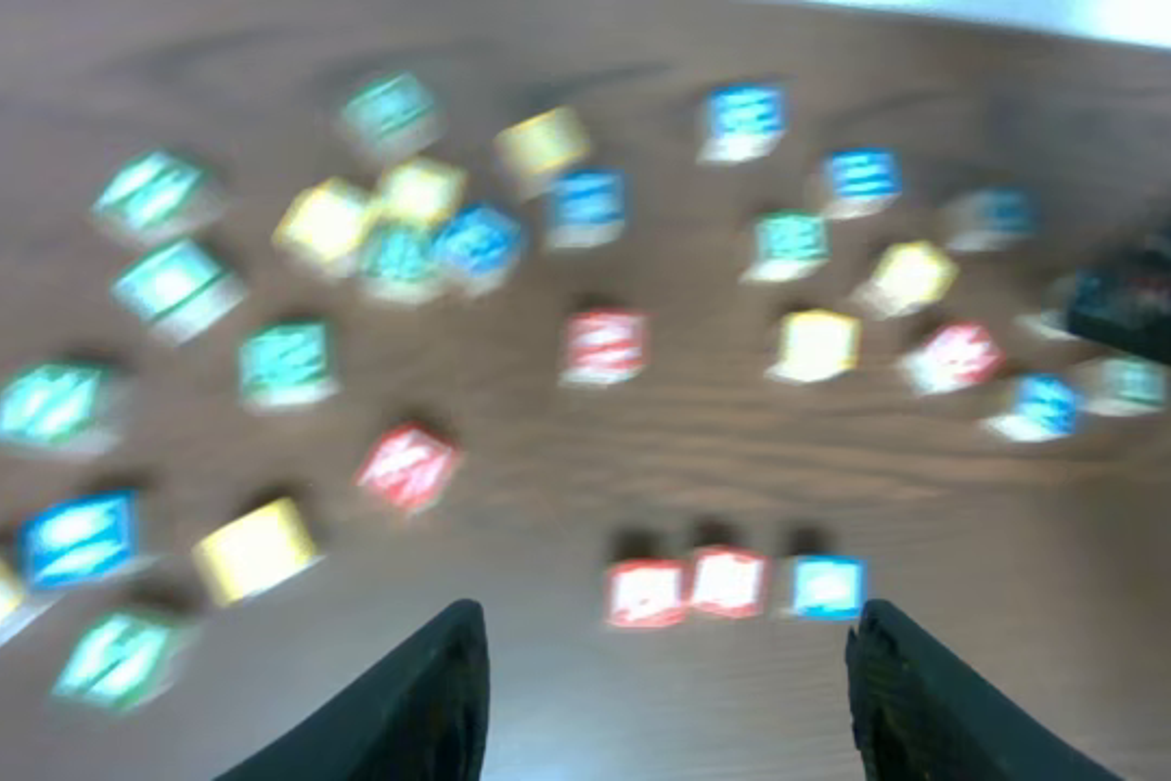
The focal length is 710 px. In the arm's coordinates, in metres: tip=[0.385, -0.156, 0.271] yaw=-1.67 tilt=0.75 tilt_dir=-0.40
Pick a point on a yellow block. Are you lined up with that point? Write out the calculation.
Yellow block: at (421, 185)
Spot straight below the gripper: (516, 588)
Offset right in the image ≈ -0.062 m
Offset up in the image ≈ 0.200 m
Image right, in the arm's axes = (cos(yaw), sin(yaw)) = (cos(-1.67), sin(-1.67)) = (-0.099, -0.995)
Image up, in the arm's axes = (-sin(yaw), cos(yaw)) = (0.995, -0.099)
Move = offset right · image right + offset up · image up = -0.062 · (-0.099, -0.995) + 0.200 · (0.995, -0.099) = (0.205, 0.042) m
New position = tip + move = (0.385, -0.156) + (0.205, 0.042) = (0.590, -0.114) m
Distance to move = √(0.205² + 0.042²) = 0.209 m
Lined up (within 0.02 m)? 0.209 ≥ 0.02, so no
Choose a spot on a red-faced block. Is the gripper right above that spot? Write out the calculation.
Red-faced block: at (410, 465)
Spot straight below the gripper: (516, 588)
Offset right in the image ≈ -0.055 m
Offset up in the image ≈ 0.057 m
Image right, in the arm's axes = (cos(yaw), sin(yaw)) = (cos(-1.67), sin(-1.67)) = (-0.099, -0.995)
Image up, in the arm's axes = (-sin(yaw), cos(yaw)) = (0.995, -0.099)
Move = offset right · image right + offset up · image up = -0.055 · (-0.099, -0.995) + 0.057 · (0.995, -0.099) = (0.062, 0.049) m
New position = tip + move = (0.385, -0.156) + (0.062, 0.049) = (0.447, -0.107) m
Distance to move = √(0.062² + 0.049²) = 0.079 m
Lined up (within 0.02 m)? 0.079 ≥ 0.02, so no
